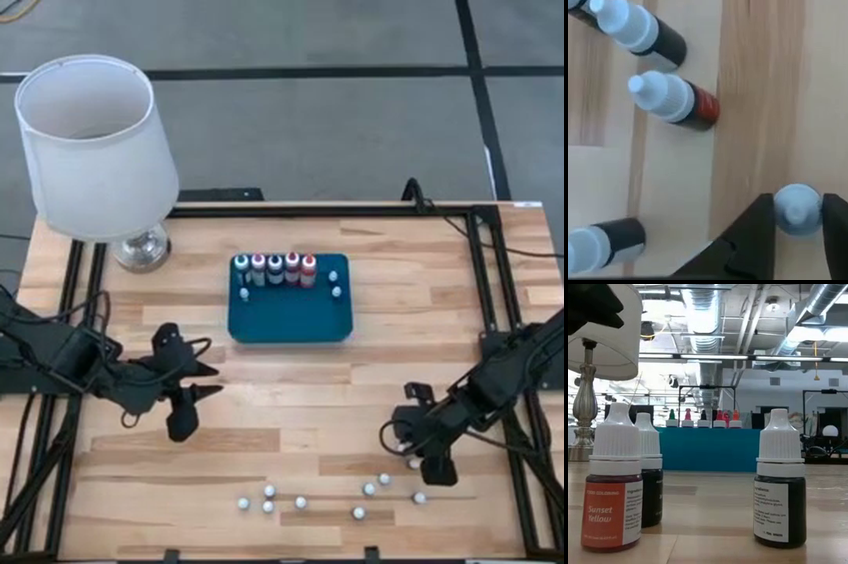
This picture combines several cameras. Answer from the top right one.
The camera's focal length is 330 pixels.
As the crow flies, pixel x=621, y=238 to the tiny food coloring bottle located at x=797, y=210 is 8 cm.
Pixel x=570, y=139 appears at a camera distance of 19 cm.
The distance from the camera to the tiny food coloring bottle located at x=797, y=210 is 10 cm.
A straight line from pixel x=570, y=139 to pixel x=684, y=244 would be 9 cm long.
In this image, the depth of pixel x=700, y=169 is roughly 16 cm.
